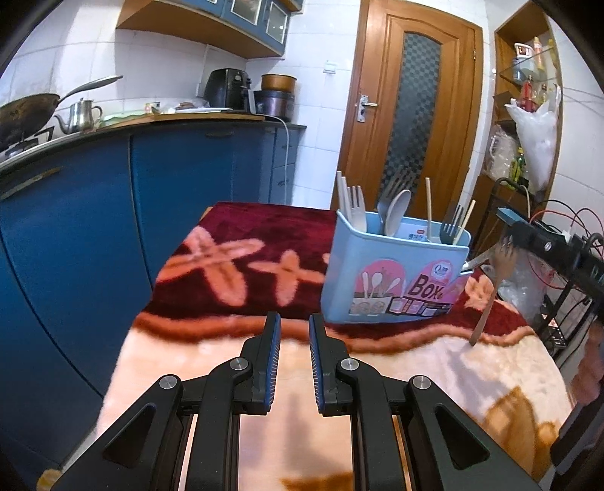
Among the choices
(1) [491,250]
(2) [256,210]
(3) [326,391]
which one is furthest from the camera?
(2) [256,210]

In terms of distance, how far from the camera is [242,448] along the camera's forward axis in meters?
0.118

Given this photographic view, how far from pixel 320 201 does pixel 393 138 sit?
677 mm

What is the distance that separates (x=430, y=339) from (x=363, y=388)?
0.693 ft

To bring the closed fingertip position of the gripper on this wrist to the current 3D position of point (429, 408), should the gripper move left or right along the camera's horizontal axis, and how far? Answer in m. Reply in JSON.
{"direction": "right", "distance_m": 0.040}

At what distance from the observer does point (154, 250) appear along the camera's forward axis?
61.4 cm

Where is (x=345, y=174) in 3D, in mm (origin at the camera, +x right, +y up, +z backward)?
(303, 529, -1386)

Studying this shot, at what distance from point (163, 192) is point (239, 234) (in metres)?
0.394

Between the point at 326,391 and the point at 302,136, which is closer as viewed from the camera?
the point at 326,391

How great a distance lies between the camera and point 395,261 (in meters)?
0.201

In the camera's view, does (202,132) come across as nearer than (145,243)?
No

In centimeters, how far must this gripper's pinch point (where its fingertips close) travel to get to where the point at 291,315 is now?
11.2

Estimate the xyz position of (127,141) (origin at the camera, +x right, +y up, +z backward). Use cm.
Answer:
(-40.8, 28.0, -39.6)

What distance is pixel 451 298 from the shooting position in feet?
0.819

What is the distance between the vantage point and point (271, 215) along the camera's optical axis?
0.446 m

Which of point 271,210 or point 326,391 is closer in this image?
point 326,391

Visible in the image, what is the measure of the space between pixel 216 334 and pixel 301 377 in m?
0.087

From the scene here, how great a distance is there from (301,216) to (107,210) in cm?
47.0

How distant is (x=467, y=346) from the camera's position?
0.213m

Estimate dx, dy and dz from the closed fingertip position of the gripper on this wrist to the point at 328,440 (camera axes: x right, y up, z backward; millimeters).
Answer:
(23, -98, 0)

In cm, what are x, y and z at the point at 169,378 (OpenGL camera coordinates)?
(-4.5, -4.2, -6.5)

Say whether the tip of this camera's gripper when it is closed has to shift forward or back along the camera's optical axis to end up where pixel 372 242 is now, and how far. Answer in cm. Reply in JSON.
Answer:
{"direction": "forward", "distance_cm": 6.1}

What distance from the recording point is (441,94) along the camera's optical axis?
95.2 cm

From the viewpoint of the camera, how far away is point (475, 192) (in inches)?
41.77

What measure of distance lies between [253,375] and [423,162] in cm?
153.8

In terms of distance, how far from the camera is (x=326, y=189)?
1567mm

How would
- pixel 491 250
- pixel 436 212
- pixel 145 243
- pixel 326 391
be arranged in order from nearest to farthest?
pixel 326 391 < pixel 491 250 < pixel 145 243 < pixel 436 212
